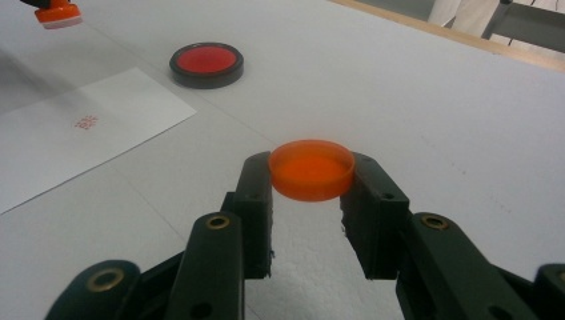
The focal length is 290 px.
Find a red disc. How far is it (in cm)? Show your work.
Location: (207, 59)
Edge pixels: (177, 59), (236, 59)
Apparent size = 236 - 177 = 59 px
True size ~ 5.5 cm
Distance = focal length * true size / apparent size = 290 * 5.5 / 59 = 27.0 cm
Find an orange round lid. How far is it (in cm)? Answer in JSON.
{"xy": [311, 163], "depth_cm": 10.5}
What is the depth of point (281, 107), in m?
0.247
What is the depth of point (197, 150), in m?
0.207
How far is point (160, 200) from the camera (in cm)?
17.5
